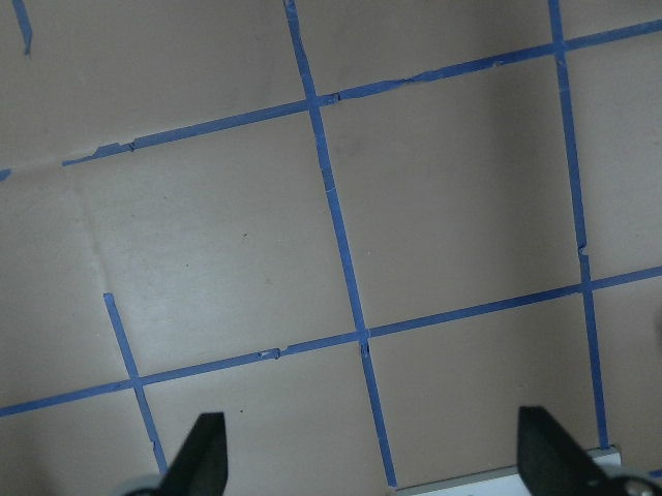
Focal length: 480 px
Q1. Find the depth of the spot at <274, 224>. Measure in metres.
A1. Roughly 0.477 metres

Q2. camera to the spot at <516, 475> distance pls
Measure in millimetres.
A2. Roughly 533 millimetres

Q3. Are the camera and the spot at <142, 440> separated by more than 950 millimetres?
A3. No

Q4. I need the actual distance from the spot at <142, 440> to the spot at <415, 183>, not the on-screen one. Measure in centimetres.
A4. Roughly 40.2 centimetres

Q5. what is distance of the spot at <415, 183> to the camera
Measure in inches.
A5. Roughly 18.5 inches

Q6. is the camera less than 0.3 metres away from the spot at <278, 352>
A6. No

